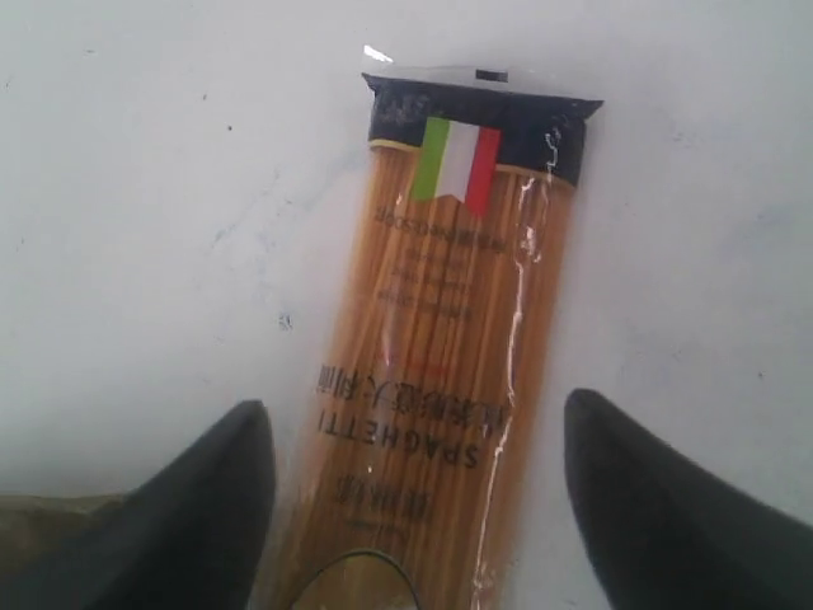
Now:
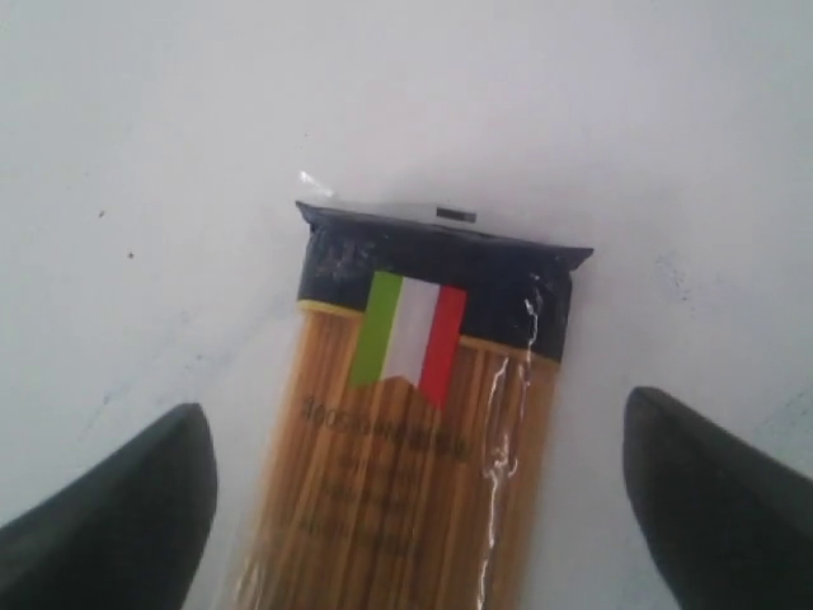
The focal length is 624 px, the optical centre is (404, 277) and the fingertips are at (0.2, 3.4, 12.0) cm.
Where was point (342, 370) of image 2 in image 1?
[406, 189]
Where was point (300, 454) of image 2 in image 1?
[377, 246]
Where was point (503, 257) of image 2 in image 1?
[530, 104]
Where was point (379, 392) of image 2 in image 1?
[434, 205]
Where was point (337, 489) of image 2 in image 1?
[405, 273]
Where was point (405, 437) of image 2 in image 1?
[455, 237]
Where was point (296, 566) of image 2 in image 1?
[378, 323]
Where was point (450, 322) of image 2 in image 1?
[488, 153]
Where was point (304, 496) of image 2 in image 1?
[381, 275]
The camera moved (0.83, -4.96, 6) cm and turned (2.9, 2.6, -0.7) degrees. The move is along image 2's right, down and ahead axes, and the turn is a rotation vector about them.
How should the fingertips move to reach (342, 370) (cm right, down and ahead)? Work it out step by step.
In image 1: (406, 189)
Lens distortion: small
With the camera's turn undone = (406, 189) rotated by (-2.9, -2.6, 0.7) degrees = (379, 221)
Parallax in y = 221 - 370 = -149 px
Pixels from centre = 221 - 277 = -56 px
Depth = (focal length * move down - pixels from centre * move ahead) / parallax = (624 * (-4.96) - (-56) * 6) / (-149) = (-3095.04 - (-336)) / (-149) = -2759.04 / (-149) = 18.5 cm
Right of the camera = (x - centre x) * depth / focal length = (342 - 404) * 18.5 / 624 = -1.8 cm
Down from the camera = (y - centre y) * depth / focal length = (370 - 277) * 18.5 / 624 = 2.8 cm
Offset = (right, down, depth) - fingertips = (-1.8, 2.8, 18.5) - (0.2, 3.4, 12.0) = (-2.0, -0.6, 6.5) cm
Would closing now pinch that exact spot? no
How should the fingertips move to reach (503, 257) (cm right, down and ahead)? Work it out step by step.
In image 1: (530, 104)
Lens distortion: small
With the camera's turn undone = (530, 104) rotated by (-2.9, -2.6, 0.7) degrees = (501, 140)
Parallax in y = 140 - 257 = -117 px
Pixels from centre = 140 - 277 = -137 px
Depth = (focal length * move down - pixels from centre * move ahead) / parallax = (624 * (-4.96) - (-137) * 6) / (-117) = (-3095.04 - (-822)) / (-117) = -2273.04 / (-117) = 19.4 cm
Right of the camera = (x - centre x) * depth / focal length = (503 - 404) * 19.4 / 624 = 3.1 cm
Down from the camera = (y - centre y) * depth / focal length = (257 - 277) * 19.4 / 624 = -0.6 cm
Offset = (right, down, depth) - fingertips = (3.1, -0.6, 19.4) - (0.2, 3.4, 12.0) = (2.9, -4.0, 7.4) cm
Would closing now pinch that exact spot? no
